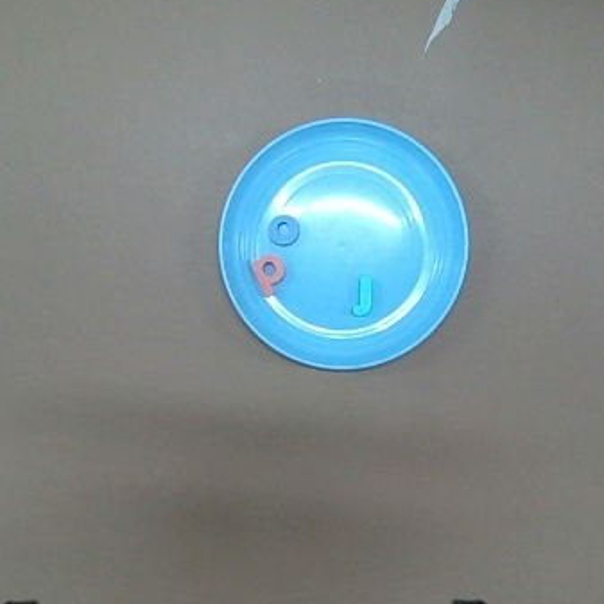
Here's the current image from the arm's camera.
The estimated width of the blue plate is 19.6 cm.
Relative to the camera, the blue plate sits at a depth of 56.6 cm.
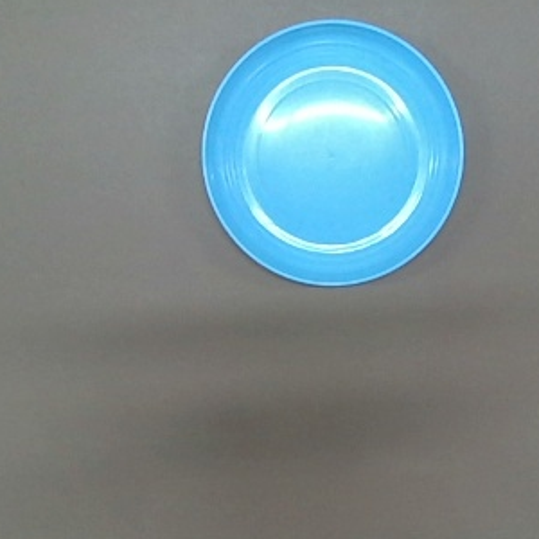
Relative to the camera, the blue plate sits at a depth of 53.8 cm.
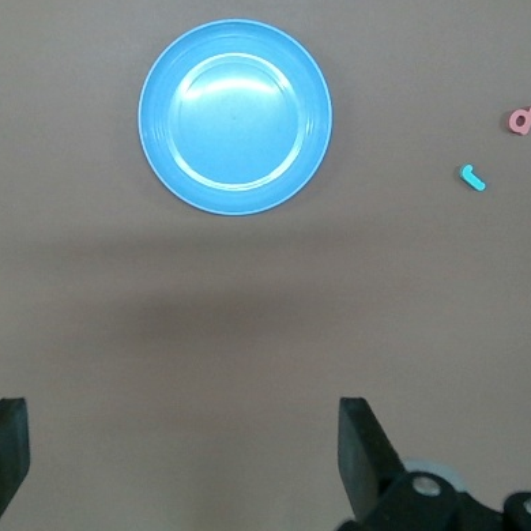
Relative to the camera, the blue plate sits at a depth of 55.2 cm.
